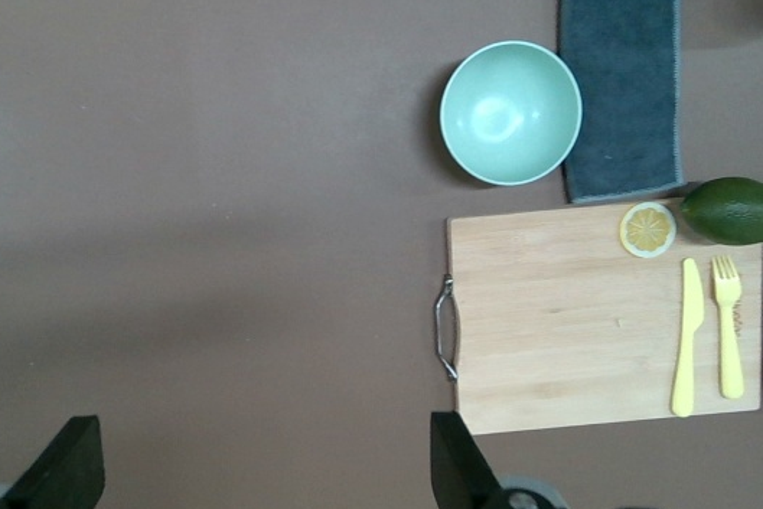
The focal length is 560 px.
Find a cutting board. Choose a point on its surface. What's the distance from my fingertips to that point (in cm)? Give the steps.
Where the fingertips would meet: pixel (268, 421), depth ≈ 16.4 cm
Cutting board: pixel (569, 317), depth ≈ 58.4 cm
Forward = object depth - fingertip depth = 58.4 - 16.4 = 42.0 cm
Right of the fingertips ≈ 28.9 cm
Down from the fingertips ≈ 4.5 cm
Straight-line distance = sqrt(forward^2 + right^2 + down^2) = sqrt(42.0^2 + 28.9^2 + 4.5^2) = 51.2 cm
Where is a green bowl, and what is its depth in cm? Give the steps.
Location: (511, 108)
Edges: (478, 178), (543, 48)
Span in pixels = sqrt((543 - 478)^2 + (178 - 48)^2) = 145 px
Physical span ≈ 13.5 cm
Depth = focal length * physical span / span in pixels = 560 * 13.5 / 145 = 52.1 cm
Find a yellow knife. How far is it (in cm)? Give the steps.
Location: (694, 299)
Edges: (683, 416), (695, 262)
Span in pixels = sqrt((695 - 683)^2 + (416 - 262)^2) = 154 px
Physical span ≈ 16.8 cm
Depth = focal length * physical span / span in pixels = 560 * 16.8 / 154 = 61.1 cm
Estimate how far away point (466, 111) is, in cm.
55.3
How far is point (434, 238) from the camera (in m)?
0.583
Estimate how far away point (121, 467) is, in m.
0.605
